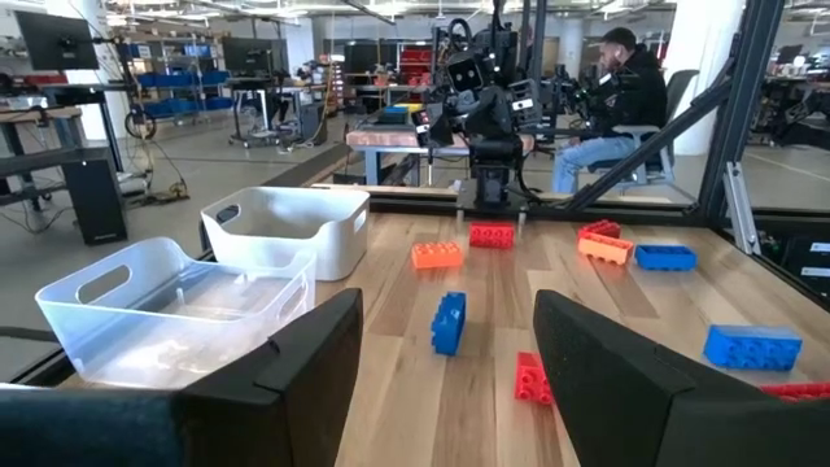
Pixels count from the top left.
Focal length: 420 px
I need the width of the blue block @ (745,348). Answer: The real-world width of the blue block @ (745,348) is close to 3.5cm.
